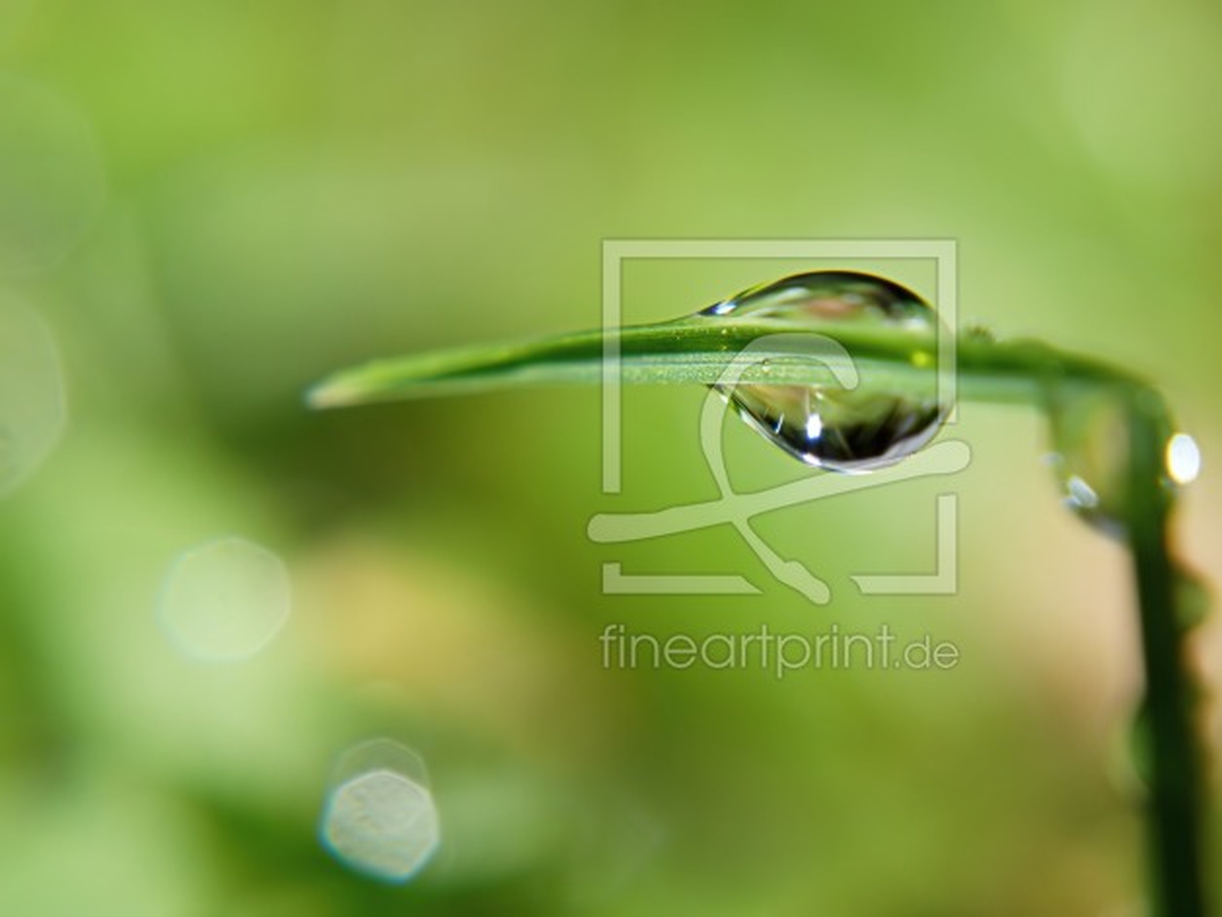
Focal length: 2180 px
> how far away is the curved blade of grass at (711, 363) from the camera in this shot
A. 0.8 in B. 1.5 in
B
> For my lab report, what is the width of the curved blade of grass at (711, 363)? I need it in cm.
0.1 cm
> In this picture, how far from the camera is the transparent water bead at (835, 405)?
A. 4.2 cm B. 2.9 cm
A
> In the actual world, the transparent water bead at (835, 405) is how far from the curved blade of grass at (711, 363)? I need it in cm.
0.4 cm
